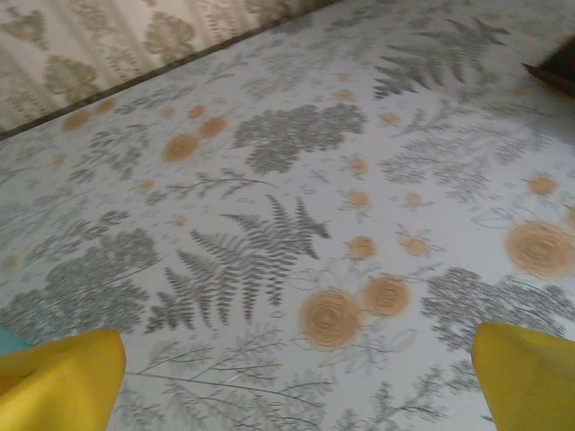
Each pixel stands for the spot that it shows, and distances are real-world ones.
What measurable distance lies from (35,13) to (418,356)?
520 millimetres

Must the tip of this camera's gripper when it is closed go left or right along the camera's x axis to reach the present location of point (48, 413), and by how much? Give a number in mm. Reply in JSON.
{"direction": "left", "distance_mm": 50}

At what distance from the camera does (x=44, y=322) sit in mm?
287

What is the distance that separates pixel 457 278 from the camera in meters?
0.232

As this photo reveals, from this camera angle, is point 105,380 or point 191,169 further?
point 191,169

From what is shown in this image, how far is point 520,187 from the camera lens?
0.257 meters

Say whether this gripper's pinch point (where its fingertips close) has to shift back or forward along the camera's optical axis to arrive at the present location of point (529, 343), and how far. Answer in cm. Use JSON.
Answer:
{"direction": "back", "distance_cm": 1.7}

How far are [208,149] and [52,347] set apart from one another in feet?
0.967

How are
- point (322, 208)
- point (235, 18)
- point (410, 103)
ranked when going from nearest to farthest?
point (322, 208) < point (410, 103) < point (235, 18)

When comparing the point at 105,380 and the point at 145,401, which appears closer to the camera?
the point at 105,380

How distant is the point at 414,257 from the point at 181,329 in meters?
0.177

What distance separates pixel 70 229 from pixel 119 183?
0.064m

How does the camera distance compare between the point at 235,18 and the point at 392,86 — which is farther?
the point at 235,18

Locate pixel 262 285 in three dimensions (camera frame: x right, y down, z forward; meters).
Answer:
(-0.021, 0.052, 0.262)

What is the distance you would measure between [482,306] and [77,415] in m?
0.221

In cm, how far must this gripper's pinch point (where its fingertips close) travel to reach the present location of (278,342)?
15.1

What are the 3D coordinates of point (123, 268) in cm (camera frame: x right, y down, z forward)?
(-14.4, 4.5, 29.9)

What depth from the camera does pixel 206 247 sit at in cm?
29.2

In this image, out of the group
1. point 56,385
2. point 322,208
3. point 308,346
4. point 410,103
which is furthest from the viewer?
point 410,103

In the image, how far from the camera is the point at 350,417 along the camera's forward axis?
0.203 metres

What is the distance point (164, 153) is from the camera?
37.1cm

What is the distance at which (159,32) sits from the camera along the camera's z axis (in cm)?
44.9

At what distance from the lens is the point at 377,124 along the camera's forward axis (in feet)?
1.061

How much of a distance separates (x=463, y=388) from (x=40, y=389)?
207 mm

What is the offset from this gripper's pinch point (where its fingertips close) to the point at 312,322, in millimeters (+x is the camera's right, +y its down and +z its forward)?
(13, 38, 144)

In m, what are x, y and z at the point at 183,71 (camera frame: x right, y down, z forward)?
(-0.138, -0.187, 0.451)

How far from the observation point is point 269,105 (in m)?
0.374
